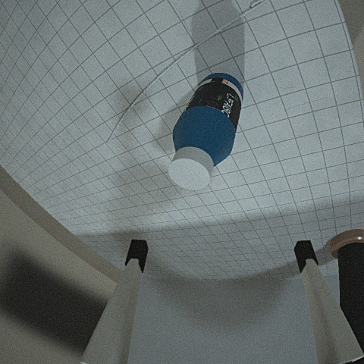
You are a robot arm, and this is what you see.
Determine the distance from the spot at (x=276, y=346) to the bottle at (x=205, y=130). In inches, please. My estimate is 21.0 in.
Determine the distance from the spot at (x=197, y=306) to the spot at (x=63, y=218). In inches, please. My estimate is 18.8 in.
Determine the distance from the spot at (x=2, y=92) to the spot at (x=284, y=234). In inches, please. My estimate is 23.8 in.
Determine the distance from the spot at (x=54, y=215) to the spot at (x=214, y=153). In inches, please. My estimate is 26.3 in.
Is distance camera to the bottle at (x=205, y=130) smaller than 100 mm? no
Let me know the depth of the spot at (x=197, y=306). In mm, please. Depth: 633 mm.
